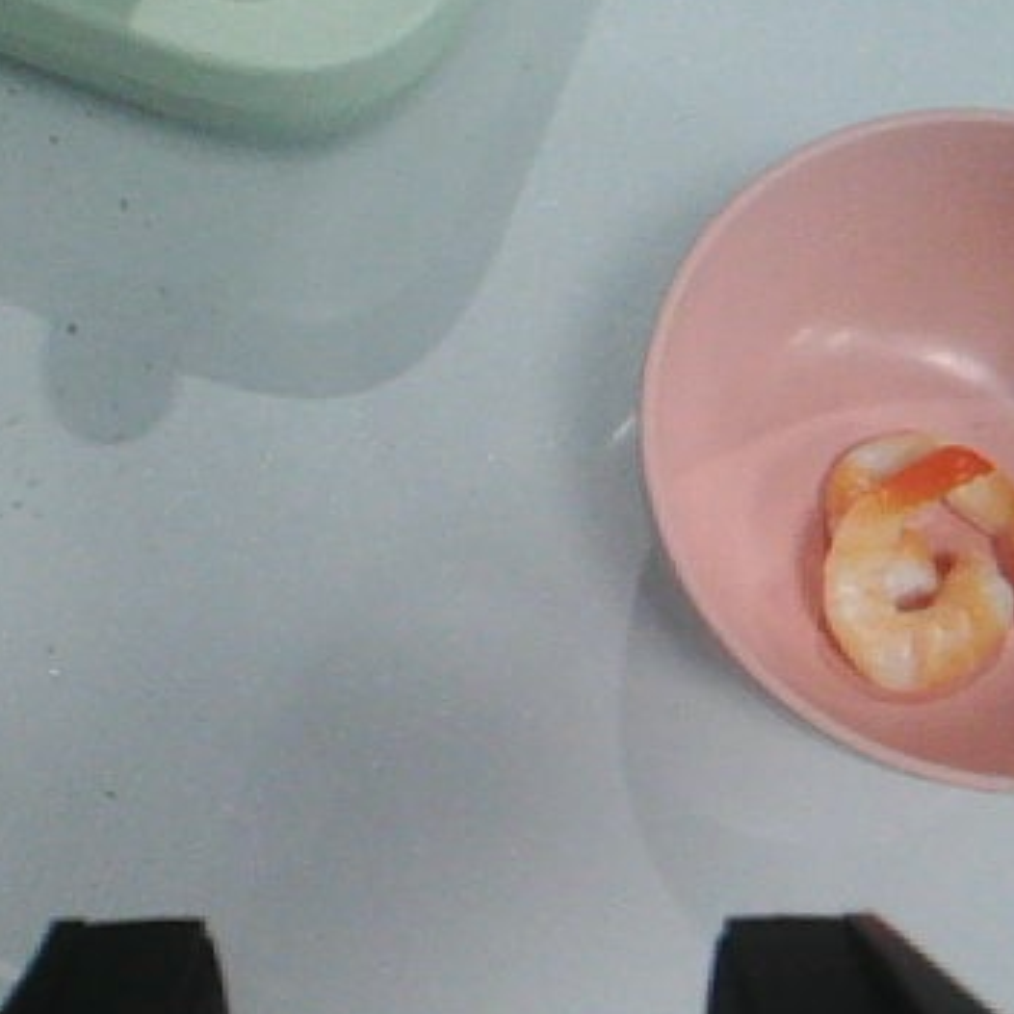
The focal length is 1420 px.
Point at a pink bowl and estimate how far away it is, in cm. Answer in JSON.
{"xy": [998, 284], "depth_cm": 30.6}
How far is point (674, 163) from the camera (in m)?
0.34
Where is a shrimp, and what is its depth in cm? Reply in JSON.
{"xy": [920, 619], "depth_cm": 30.1}
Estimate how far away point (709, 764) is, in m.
0.31
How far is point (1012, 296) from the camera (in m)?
0.31
